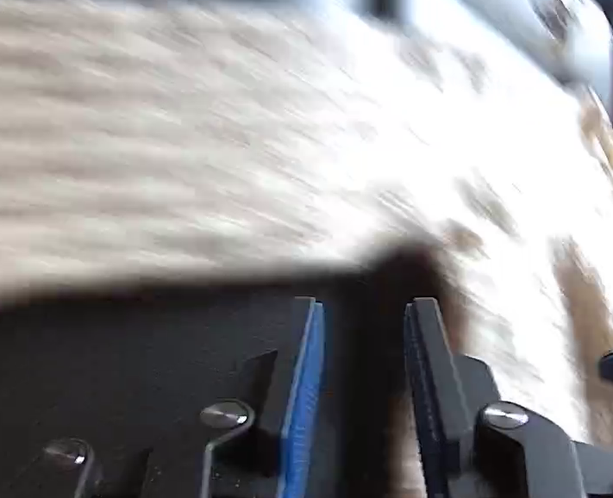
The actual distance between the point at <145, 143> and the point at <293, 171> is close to 63mm.
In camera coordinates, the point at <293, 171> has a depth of 215mm.
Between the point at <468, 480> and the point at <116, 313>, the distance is 124mm.
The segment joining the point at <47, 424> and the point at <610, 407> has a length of 325mm.
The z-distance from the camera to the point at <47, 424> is 142mm.
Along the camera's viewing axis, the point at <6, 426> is 134mm out.
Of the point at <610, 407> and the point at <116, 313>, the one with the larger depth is the point at <610, 407>.
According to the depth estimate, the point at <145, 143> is 182mm from the camera.
